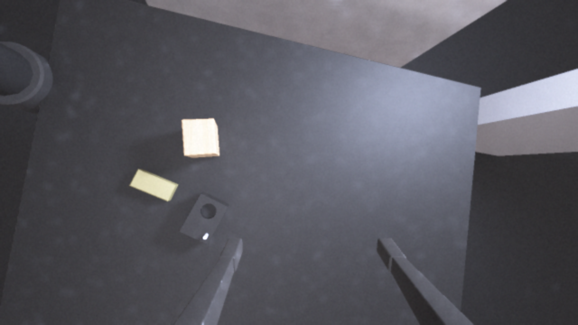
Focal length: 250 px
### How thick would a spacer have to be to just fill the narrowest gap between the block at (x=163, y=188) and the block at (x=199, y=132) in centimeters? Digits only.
4.9

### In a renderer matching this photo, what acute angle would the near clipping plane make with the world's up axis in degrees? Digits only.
78

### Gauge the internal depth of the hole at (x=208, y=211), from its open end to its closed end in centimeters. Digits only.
1.0

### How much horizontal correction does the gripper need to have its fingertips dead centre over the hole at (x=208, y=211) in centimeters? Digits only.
8.7

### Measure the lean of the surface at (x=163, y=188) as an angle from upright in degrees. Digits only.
90

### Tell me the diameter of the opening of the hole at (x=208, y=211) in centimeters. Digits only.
2.4

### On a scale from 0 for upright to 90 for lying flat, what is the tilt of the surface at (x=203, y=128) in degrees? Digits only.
90

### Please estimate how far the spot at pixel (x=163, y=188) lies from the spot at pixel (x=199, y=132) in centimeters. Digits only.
11.1

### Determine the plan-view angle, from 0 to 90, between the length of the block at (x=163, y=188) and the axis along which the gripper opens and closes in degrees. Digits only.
25

